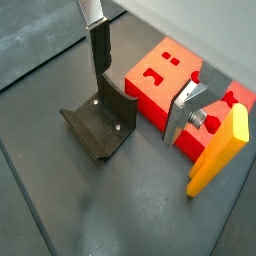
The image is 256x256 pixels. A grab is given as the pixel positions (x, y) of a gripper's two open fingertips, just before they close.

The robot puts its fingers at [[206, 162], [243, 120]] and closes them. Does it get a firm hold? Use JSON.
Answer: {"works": true}

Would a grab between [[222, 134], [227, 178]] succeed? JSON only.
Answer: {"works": false, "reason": "finger_hits_object"}

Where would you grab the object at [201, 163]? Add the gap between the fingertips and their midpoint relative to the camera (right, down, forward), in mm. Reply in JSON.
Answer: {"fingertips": [[220, 117], [229, 166]], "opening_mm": 54, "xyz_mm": [124, 11, 192]}

